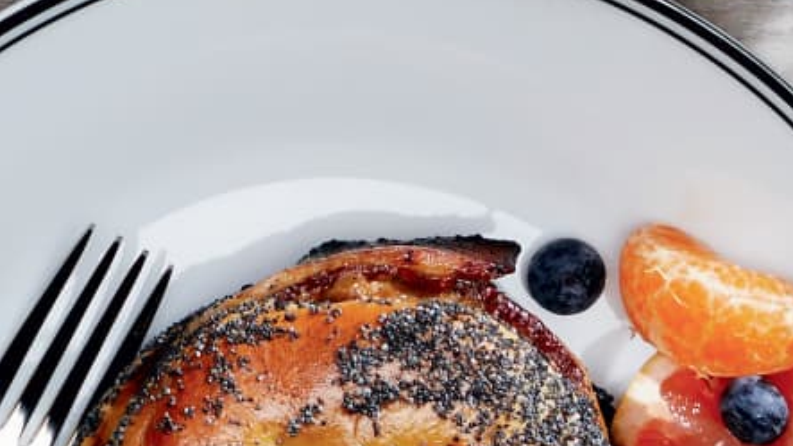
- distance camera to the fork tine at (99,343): 41 cm
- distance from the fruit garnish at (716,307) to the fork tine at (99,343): 12 cm
